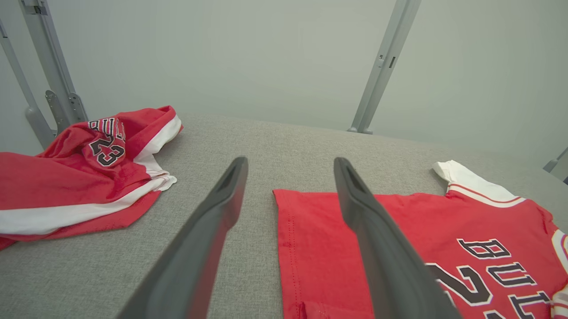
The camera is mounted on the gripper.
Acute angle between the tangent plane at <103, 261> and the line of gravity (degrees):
90
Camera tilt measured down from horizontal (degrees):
39
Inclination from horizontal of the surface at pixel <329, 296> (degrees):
1
